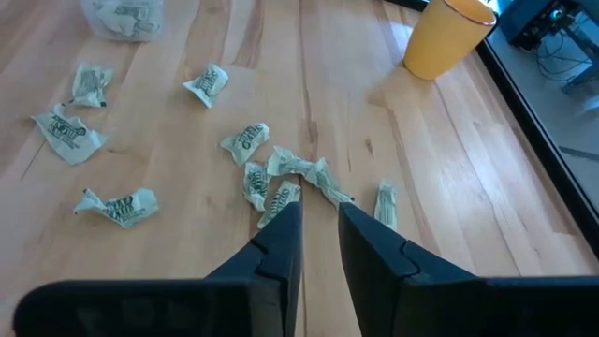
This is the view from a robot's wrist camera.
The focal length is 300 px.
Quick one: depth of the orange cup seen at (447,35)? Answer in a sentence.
The estimated depth of the orange cup seen at (447,35) from the camera is 39 cm.
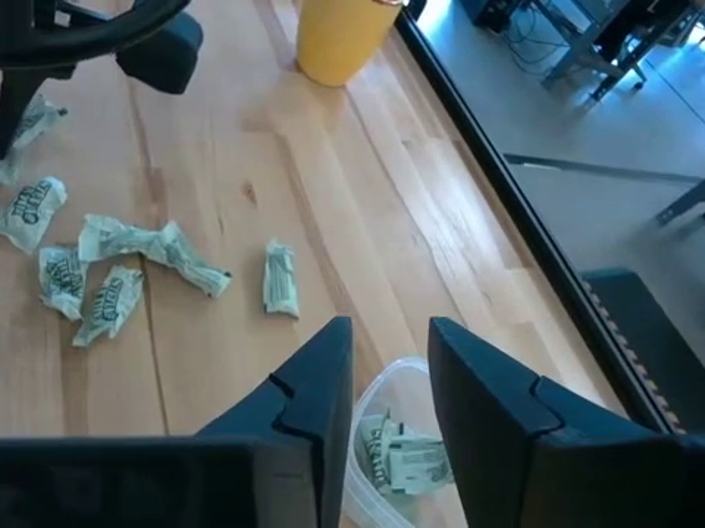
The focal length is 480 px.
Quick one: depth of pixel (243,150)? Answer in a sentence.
The estimated depth of pixel (243,150) from the camera is 38 cm.
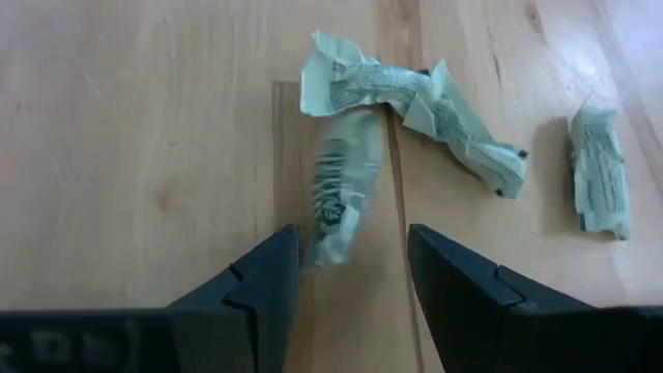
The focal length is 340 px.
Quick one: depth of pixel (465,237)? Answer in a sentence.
The estimated depth of pixel (465,237) from the camera is 12 cm.
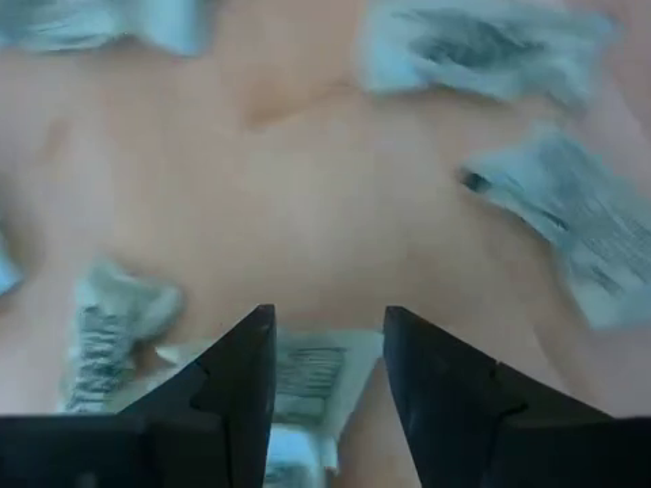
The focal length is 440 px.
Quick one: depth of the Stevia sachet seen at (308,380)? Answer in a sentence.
The estimated depth of the Stevia sachet seen at (308,380) from the camera is 11 cm.
